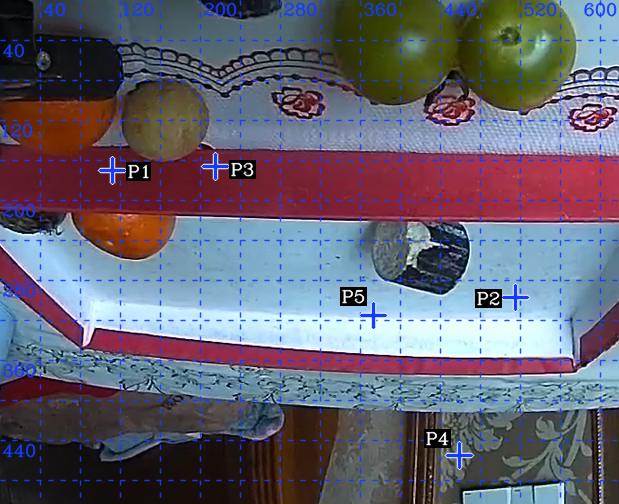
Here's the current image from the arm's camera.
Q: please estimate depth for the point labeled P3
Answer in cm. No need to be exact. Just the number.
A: 27
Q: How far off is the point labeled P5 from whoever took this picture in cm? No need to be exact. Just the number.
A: 42
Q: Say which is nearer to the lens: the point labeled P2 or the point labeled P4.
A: point labeled P2
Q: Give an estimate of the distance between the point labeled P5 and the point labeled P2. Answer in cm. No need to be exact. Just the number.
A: 9
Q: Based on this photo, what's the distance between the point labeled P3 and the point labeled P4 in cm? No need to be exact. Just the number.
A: 94
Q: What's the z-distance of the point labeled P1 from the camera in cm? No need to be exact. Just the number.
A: 27
